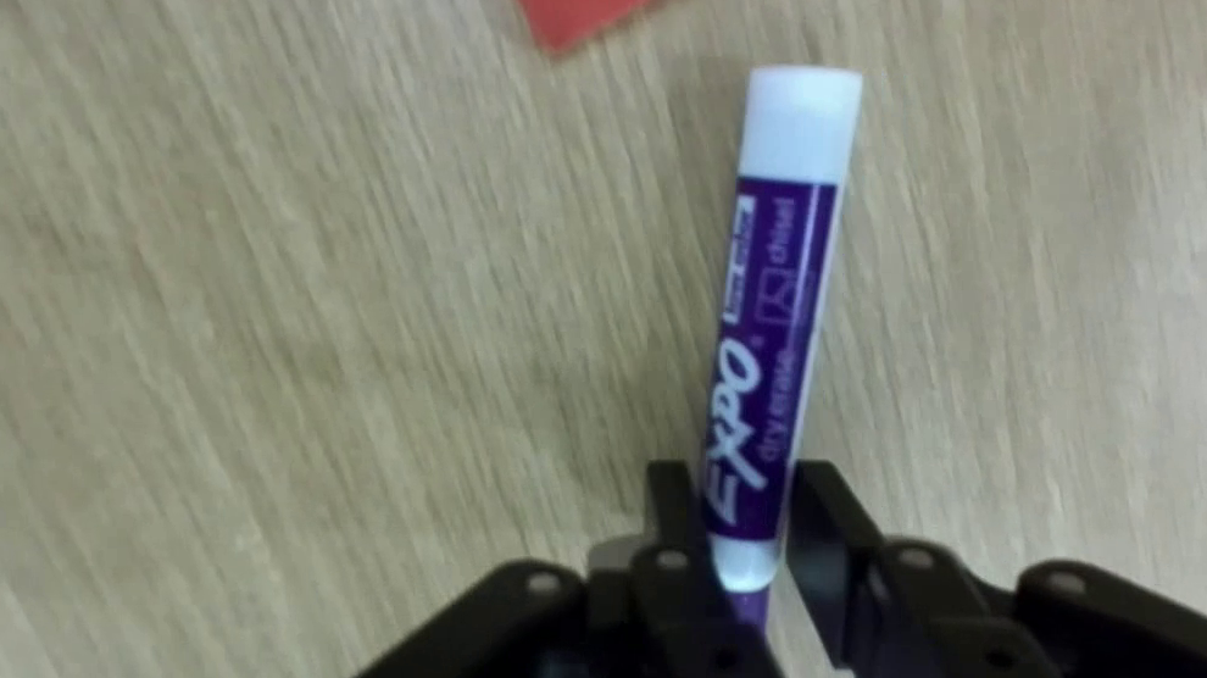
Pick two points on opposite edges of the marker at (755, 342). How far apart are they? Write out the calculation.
True size ≈ 1.6 cm
Edge pixels: (718, 338), (813, 350)
Apparent size = sqrt((813 - 718)^2 + (350 - 338)^2) = 96 px
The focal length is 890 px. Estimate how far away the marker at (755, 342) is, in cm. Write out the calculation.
Depth = focal length * true size / apparent size = 890 * 1.6 / 96 = 14.8 cm
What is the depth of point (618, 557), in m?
0.169
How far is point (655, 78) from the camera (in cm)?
15.2
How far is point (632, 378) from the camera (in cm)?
16.8
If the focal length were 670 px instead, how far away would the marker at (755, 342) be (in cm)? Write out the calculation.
Depth = focal length * true size / apparent size = 670 * 1.6 / 96 = 11.2 cm
